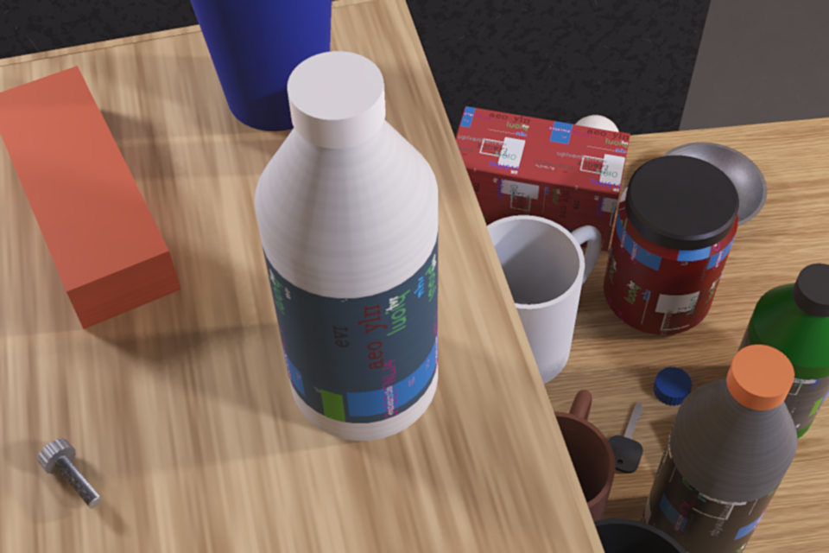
<question>i need the depth for the cap at 672,385
Measure in centimeters. Digits only.</question>
<answer>78.2</answer>
<question>i need the depth for the bolt at 62,462
Measure in centimeters. Digits only.</question>
<answer>46.6</answer>
<question>i need the depth for the box at 543,169
Measure in centimeters. Digits only.</question>
<answer>82.3</answer>
<question>i need the depth for the spot at 639,184
Measure in centimeters. Digits only.</question>
<answer>75.4</answer>
<question>i need the depth for the spot at 61,143
Measure in centimeters. Digits only.</question>
<answer>54.2</answer>
<question>i need the depth for the bottle at 351,254
Measure in centimeters. Digits only.</question>
<answer>38.0</answer>
<question>How far is the box at 543,169 away from the bolt at 62,462 in centimeters? Digits only.</question>
<answer>45.4</answer>
